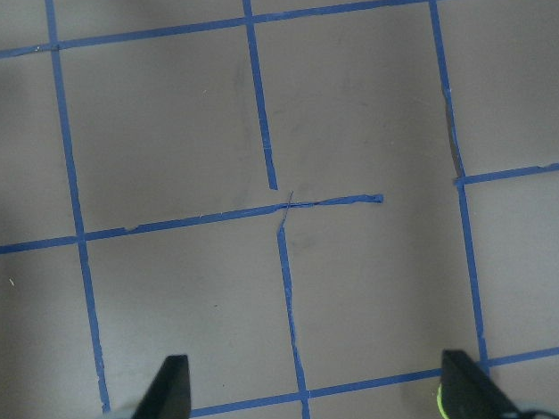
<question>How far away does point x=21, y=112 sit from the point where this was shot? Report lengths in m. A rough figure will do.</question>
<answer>Somewhere near 0.51 m.</answer>
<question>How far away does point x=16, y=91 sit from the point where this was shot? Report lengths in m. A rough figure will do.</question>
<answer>Somewhere near 0.51 m.</answer>
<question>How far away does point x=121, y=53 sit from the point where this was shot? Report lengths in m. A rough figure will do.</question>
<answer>Somewhere near 0.51 m.</answer>
